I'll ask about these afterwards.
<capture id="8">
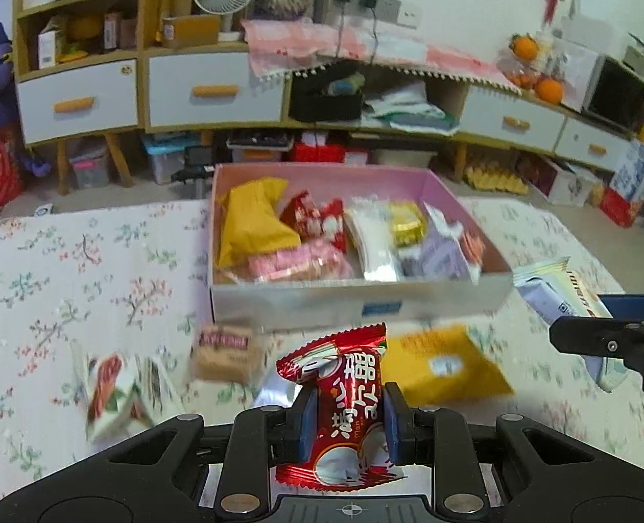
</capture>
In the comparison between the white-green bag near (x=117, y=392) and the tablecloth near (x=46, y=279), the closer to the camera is the white-green bag.
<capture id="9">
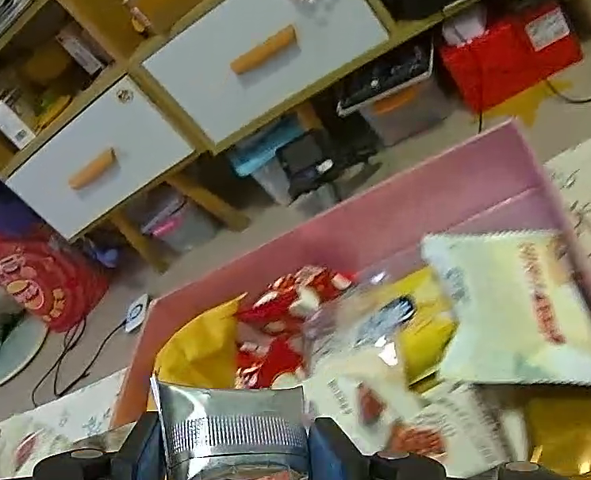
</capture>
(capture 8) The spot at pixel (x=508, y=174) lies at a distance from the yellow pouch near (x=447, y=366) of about 144.5cm.
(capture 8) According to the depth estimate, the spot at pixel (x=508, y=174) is 141.3cm from the camera.
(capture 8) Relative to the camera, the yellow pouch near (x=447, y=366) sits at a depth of 21.7cm.
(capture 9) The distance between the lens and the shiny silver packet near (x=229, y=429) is 13.2cm.
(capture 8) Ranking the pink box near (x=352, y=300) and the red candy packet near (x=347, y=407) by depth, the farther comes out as the pink box.
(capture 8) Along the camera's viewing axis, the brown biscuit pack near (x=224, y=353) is 24.0cm out.
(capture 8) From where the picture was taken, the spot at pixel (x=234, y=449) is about 7.7cm away.
